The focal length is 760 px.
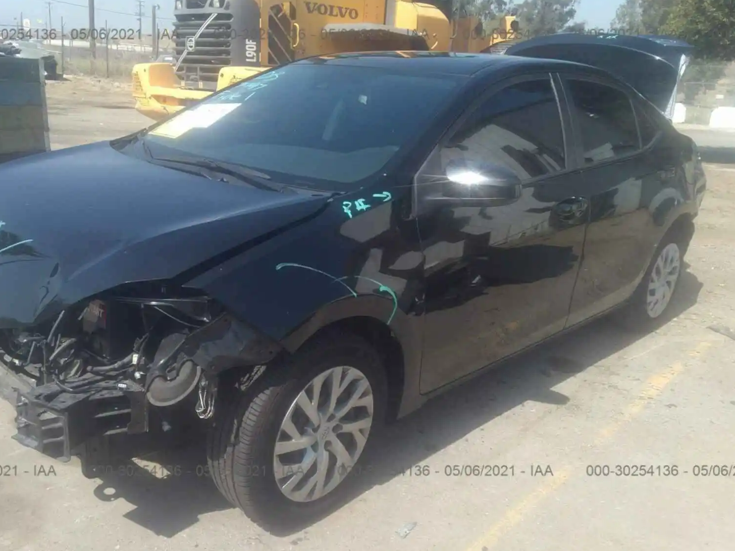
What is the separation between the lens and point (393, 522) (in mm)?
3121

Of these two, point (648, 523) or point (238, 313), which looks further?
point (648, 523)

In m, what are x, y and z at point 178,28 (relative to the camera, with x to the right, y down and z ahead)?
(-2.50, -3.27, 10.02)

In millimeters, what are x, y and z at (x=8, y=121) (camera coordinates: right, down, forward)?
(-3426, -1469, 7111)

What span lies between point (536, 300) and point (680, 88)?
31.7 meters

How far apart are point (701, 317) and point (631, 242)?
5.22ft

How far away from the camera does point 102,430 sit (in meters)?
2.48

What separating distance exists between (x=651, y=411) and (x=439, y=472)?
4.81 ft

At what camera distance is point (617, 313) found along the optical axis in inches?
209

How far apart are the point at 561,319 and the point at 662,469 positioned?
0.93 metres

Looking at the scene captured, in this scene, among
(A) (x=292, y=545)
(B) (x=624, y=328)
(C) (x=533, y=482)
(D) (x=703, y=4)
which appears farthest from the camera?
(D) (x=703, y=4)

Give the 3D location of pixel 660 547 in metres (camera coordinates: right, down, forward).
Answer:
(1.18, 1.10, 3.11)

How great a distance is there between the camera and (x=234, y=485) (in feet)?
9.08

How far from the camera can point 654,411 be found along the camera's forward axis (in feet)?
14.1

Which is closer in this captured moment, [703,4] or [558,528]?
[558,528]

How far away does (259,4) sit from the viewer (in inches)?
362

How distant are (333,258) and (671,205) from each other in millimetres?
3092

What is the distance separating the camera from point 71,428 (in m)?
2.41

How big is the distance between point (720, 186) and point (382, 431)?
1053 centimetres

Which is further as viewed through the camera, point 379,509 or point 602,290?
point 602,290

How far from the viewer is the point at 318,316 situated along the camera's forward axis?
2.71 m

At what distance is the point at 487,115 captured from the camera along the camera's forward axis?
3.59m

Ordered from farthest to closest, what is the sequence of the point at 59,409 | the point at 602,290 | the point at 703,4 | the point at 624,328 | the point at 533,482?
the point at 703,4 > the point at 624,328 > the point at 602,290 > the point at 533,482 > the point at 59,409
